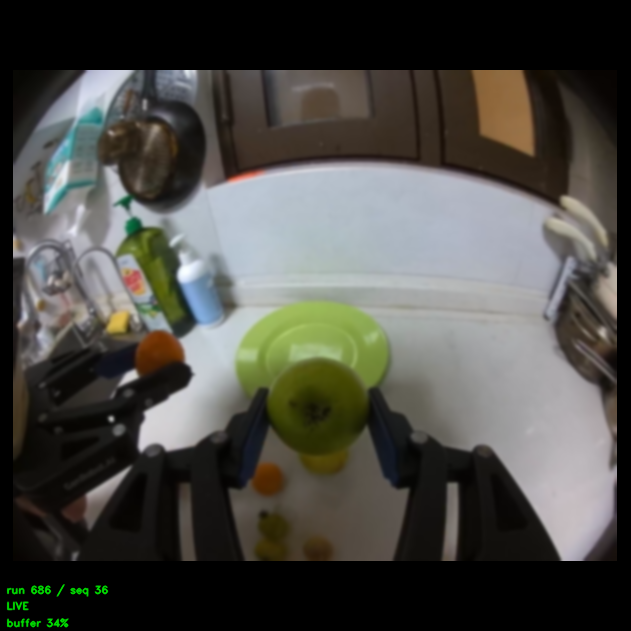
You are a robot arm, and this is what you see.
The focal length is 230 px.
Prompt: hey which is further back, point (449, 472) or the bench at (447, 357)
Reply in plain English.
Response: Ranking point (449, 472) and the bench at (447, 357) by depth, the farther comes out as the bench at (447, 357).

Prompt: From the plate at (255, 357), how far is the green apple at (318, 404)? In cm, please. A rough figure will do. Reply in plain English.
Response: The estimated distance from the green apple at (318, 404) to the plate at (255, 357) is 26 centimetres.

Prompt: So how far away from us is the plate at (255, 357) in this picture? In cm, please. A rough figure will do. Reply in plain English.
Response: Relative to the camera, the plate at (255, 357) sits at a depth of 34 centimetres.

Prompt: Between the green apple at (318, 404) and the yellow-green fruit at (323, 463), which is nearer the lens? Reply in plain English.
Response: From the camera's viewpoint, the closer of the yellow-green fruit at (323, 463) and the green apple at (318, 404) is the green apple.

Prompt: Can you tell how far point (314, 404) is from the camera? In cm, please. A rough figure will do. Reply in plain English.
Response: The range from the camera to point (314, 404) is 9 centimetres.

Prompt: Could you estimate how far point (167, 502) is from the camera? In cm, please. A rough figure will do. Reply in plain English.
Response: The distance between the lens and point (167, 502) is 5 centimetres.

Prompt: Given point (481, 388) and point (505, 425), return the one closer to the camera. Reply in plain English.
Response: Between point (481, 388) and point (505, 425), the lens is nearest to point (505, 425).

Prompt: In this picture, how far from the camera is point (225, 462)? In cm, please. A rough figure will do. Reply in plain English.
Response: The range from the camera to point (225, 462) is 6 centimetres.

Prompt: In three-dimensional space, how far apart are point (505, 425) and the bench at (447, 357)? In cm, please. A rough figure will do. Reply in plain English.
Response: In the real scene, point (505, 425) and the bench at (447, 357) are separated by 14 centimetres, point to point.

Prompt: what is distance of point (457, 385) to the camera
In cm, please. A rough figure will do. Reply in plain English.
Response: Point (457, 385) lies at roughly 28 centimetres from the camera.

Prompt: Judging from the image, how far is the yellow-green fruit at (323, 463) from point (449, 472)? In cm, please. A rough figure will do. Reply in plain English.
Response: Going straight from the yellow-green fruit at (323, 463) to point (449, 472) covers 16 centimetres.

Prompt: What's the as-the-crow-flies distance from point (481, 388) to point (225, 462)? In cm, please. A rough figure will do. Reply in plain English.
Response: A string stretched from point (481, 388) to point (225, 462) would measure 33 centimetres.

